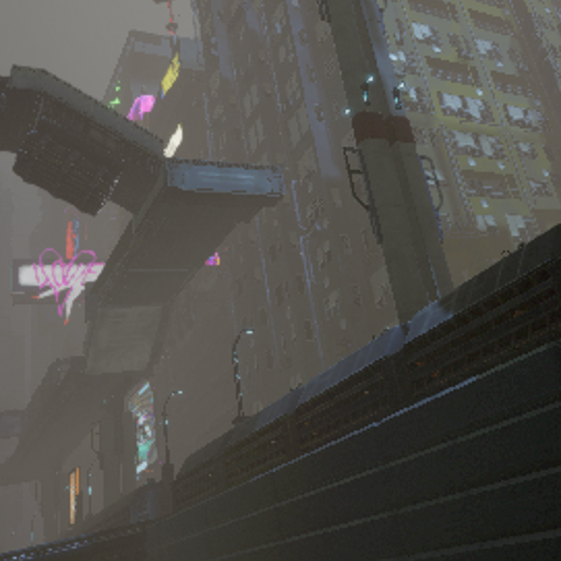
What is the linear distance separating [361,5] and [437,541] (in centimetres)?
1879

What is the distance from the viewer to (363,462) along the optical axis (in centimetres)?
1650

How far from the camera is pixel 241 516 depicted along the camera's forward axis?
2375 centimetres

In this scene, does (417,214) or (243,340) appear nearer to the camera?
(417,214)

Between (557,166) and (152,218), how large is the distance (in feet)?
90.4

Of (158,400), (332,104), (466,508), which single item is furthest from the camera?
(158,400)

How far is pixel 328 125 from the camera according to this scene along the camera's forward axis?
133 feet

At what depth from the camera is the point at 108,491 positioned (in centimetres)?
5358

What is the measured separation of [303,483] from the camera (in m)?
19.3

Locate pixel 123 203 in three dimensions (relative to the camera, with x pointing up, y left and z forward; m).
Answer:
(4.19, 7.69, 35.88)

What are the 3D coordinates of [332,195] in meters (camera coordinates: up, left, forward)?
(5.09, -3.14, 38.68)

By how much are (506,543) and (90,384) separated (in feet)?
148

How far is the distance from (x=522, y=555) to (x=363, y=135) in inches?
550

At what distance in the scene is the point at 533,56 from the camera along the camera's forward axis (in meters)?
47.0

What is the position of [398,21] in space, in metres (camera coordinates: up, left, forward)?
(17.87, -8.02, 42.96)

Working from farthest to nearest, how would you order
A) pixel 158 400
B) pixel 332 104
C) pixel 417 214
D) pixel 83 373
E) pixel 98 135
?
pixel 158 400
pixel 83 373
pixel 332 104
pixel 98 135
pixel 417 214

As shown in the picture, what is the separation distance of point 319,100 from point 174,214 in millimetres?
11970

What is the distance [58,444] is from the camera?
73.4 m

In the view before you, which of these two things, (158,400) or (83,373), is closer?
(83,373)

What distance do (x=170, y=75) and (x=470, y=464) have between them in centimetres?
6404

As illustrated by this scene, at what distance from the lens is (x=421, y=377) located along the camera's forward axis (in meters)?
15.2

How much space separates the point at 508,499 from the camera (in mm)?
12056

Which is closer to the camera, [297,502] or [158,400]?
[297,502]
